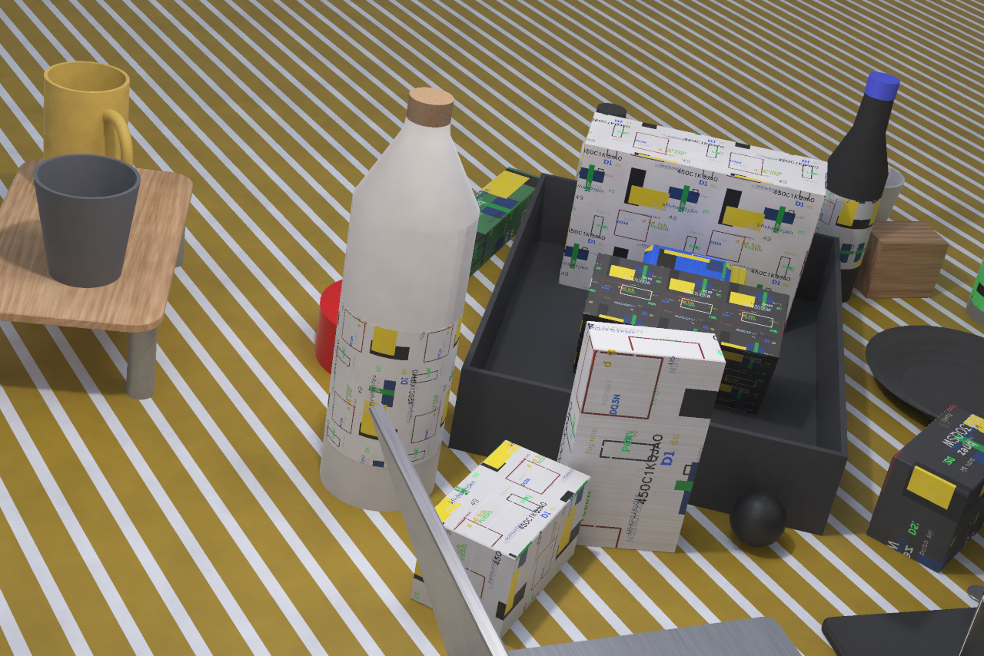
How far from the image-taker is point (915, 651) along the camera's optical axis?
3.474ft

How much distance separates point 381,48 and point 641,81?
0.346 m

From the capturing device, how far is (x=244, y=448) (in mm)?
1159

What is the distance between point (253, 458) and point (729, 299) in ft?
1.354

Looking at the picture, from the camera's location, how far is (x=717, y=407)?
4.307ft

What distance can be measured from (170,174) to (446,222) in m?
0.451

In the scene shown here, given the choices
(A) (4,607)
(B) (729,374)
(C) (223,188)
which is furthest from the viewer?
(C) (223,188)

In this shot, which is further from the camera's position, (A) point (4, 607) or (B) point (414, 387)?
(B) point (414, 387)

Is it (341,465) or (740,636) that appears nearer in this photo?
(740,636)

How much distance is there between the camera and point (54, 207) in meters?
1.132

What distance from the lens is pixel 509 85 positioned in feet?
6.301

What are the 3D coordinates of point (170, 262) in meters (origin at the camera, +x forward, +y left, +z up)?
(1.231, 0.262, 0.053)

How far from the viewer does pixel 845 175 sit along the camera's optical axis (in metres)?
1.462

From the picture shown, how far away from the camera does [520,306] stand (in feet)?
4.645

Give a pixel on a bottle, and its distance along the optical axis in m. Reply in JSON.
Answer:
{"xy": [400, 306], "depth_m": 1.030}

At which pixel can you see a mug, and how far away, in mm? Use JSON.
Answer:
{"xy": [86, 110], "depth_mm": 1241}

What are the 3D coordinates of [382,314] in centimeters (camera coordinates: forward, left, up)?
(103.5, 7.5, 0.9)

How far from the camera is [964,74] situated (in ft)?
7.389
